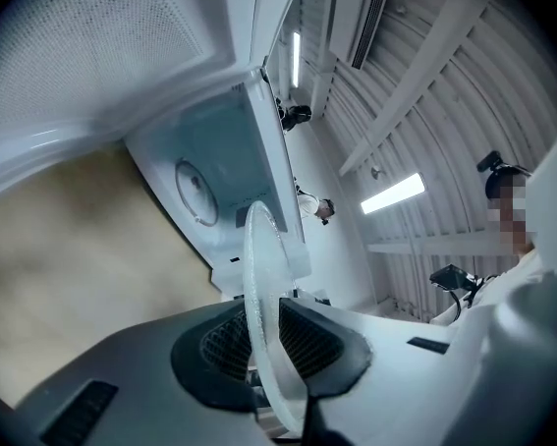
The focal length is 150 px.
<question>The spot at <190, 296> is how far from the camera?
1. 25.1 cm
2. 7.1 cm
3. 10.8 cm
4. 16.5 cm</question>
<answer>1. 25.1 cm</answer>
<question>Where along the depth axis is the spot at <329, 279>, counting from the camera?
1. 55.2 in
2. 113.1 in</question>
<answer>2. 113.1 in</answer>
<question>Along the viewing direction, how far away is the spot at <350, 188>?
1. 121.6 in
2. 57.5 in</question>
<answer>1. 121.6 in</answer>
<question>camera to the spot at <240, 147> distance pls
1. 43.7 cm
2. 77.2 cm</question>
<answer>1. 43.7 cm</answer>
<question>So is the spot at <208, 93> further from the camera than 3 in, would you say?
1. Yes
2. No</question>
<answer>1. Yes</answer>
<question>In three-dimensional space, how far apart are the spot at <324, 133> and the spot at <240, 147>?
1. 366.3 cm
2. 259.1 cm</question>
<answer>1. 366.3 cm</answer>
